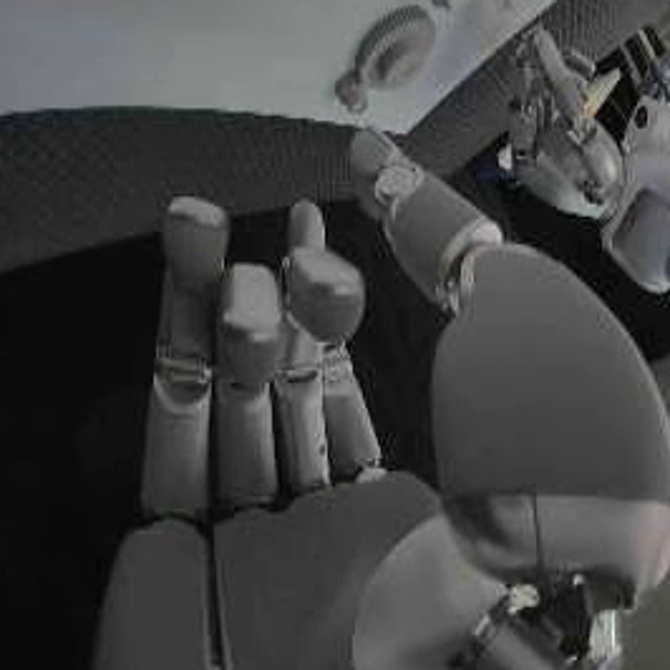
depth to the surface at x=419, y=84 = 0.269 m
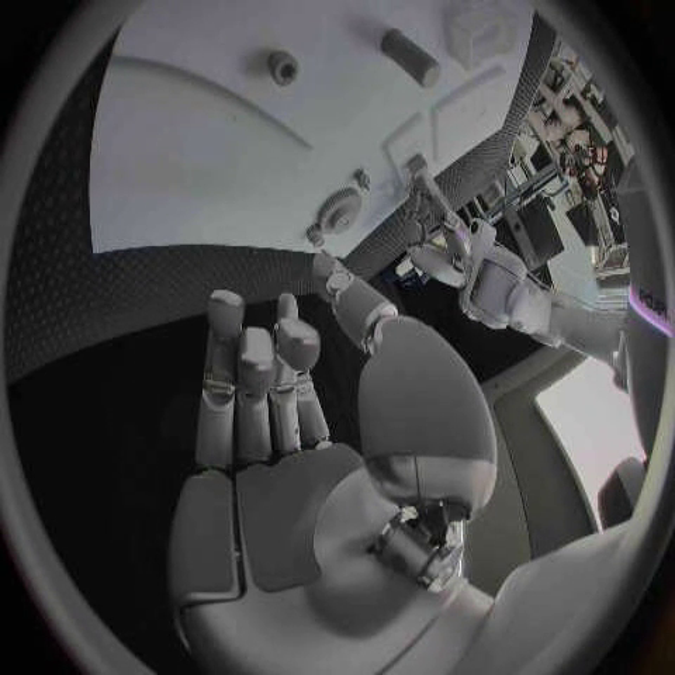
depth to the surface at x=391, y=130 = 0.139 m
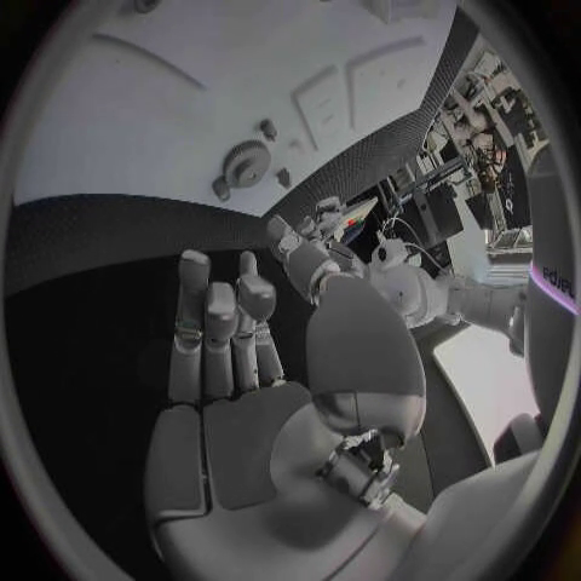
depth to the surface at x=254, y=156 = 0.159 m
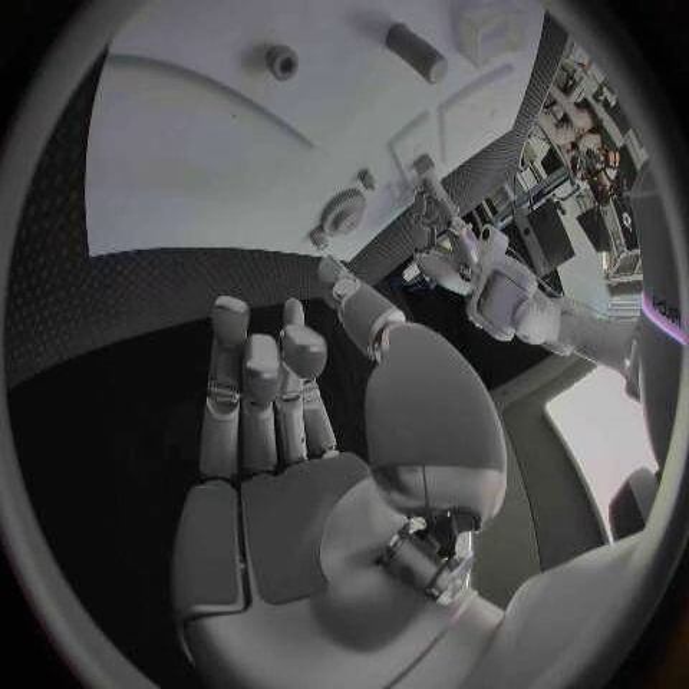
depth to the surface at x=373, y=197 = 0.229 m
